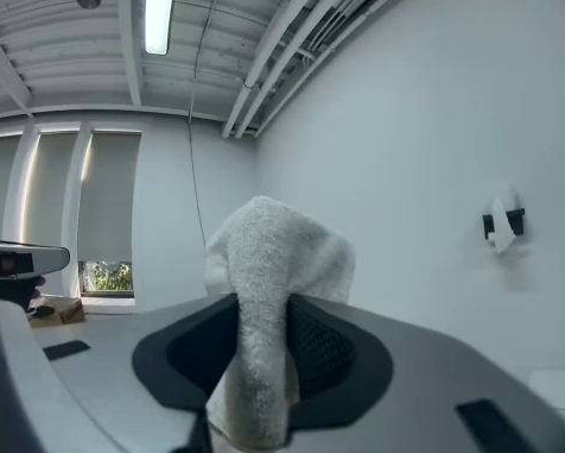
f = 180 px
I want to know how far the cloth near 278,260 is from the spot at 125,85. (in m) A rough figure will do.
Answer:
roughly 2.5 m
I want to know how far the spot at 207,175 is from the spot at 324,157. (in m) A rough figure will do.
Answer:
roughly 1.4 m
I want to know how far the spot at 226,104 is from the spot at 186,167. (in m) A rough figure will do.
Answer:
roughly 1.0 m
I want to know how far the spot at 342,212 is from the spot at 279,250. (in m) A rough figure will do.
Answer:
roughly 1.2 m
